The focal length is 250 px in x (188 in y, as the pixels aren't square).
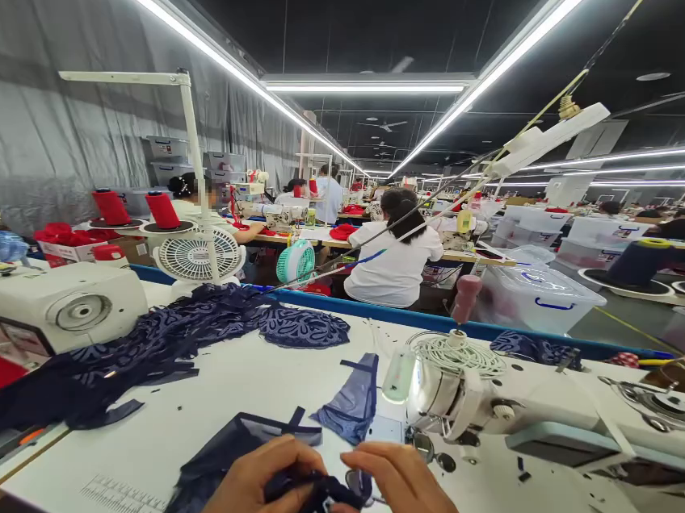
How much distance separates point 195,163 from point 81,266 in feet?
1.182

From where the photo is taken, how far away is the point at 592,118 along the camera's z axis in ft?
1.408

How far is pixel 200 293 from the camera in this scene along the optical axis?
0.657m

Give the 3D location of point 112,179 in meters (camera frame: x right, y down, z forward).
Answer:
(-2.324, -1.039, 2.398)

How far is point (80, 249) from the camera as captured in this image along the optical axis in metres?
0.671

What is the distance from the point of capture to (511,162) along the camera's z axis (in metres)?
0.446

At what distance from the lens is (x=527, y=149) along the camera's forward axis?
44.3 centimetres

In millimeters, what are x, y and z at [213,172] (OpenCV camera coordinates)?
(-1873, -1635, 3585)

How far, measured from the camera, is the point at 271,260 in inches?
93.98

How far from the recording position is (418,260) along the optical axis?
3.936 feet

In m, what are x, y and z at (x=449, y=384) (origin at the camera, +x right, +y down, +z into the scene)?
(0.109, 0.175, 0.267)

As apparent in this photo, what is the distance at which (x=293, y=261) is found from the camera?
1.191 m

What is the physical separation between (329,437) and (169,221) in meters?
0.644

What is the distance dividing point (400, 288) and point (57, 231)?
4.142ft

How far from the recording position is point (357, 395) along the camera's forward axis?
0.443m

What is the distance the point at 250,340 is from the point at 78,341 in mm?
303

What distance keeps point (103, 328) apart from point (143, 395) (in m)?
0.184

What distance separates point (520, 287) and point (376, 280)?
2.846 feet
